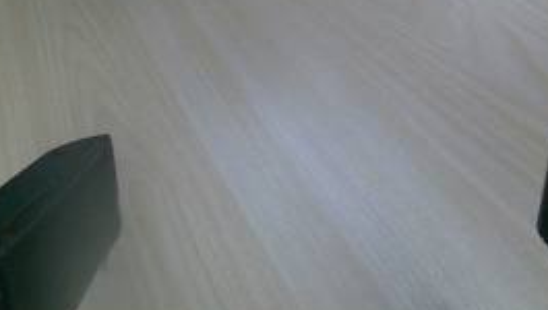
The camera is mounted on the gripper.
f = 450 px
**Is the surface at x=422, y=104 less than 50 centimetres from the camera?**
yes

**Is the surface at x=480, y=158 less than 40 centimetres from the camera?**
yes

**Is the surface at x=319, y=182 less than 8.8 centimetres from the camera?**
no

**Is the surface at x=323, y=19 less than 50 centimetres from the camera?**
yes

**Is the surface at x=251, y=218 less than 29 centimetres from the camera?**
yes

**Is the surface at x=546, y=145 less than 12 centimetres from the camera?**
no

